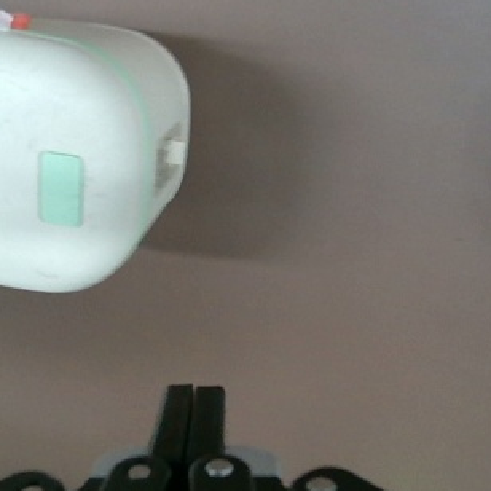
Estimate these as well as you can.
1. To centre the pale green button at x=61, y=171 in a zoomed-in view, which direction should the view window pan, right or left?
Left
2. Which border of the frame, left or right, lies nearest the pale green button at x=61, y=171?
Left
